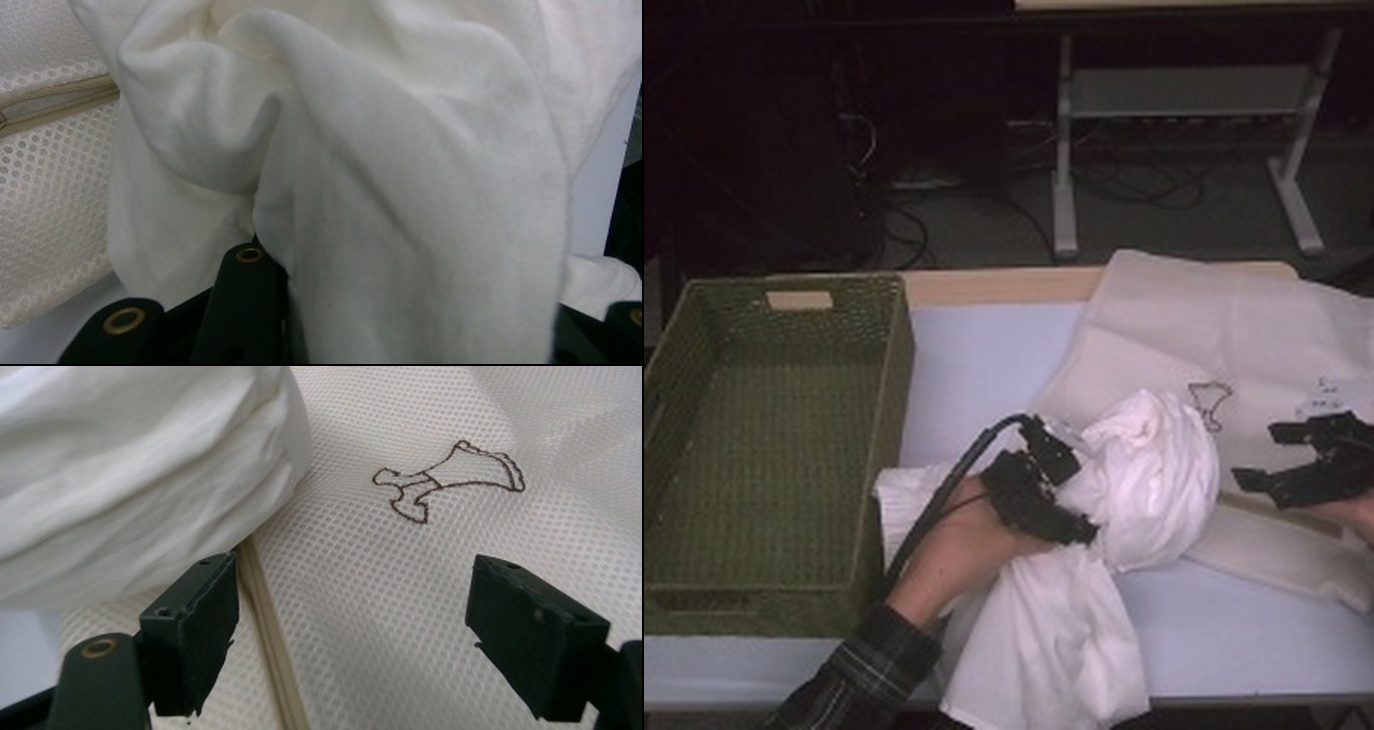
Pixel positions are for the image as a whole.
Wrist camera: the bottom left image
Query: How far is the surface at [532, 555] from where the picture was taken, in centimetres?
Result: Somewhere near 16.1 centimetres.
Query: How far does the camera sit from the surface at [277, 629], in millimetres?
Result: That's 138 millimetres.
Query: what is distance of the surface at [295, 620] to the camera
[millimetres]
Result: It's 140 millimetres away.
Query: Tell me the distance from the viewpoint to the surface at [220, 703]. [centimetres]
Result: I'd estimate 12.7 centimetres.
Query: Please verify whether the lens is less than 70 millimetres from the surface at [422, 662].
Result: No
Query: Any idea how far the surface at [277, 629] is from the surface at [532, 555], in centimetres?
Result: Roughly 12.8 centimetres in a straight line.
